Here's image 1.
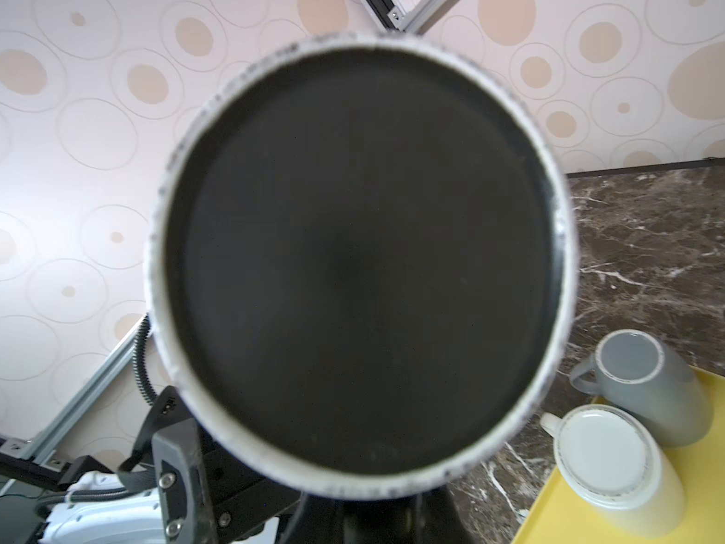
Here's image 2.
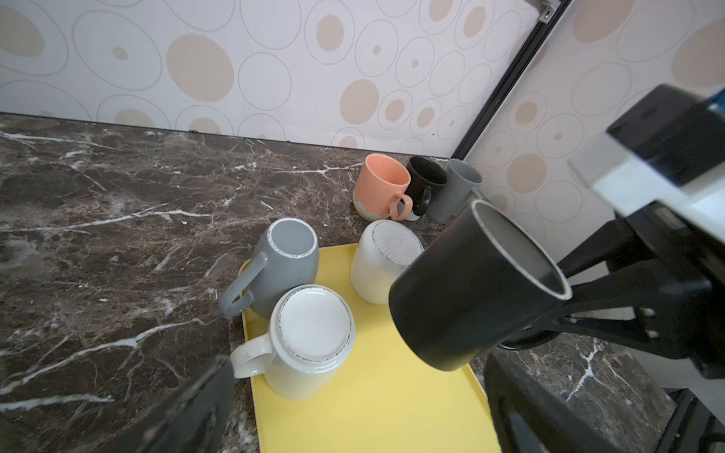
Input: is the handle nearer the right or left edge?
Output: left
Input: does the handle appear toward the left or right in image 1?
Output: right
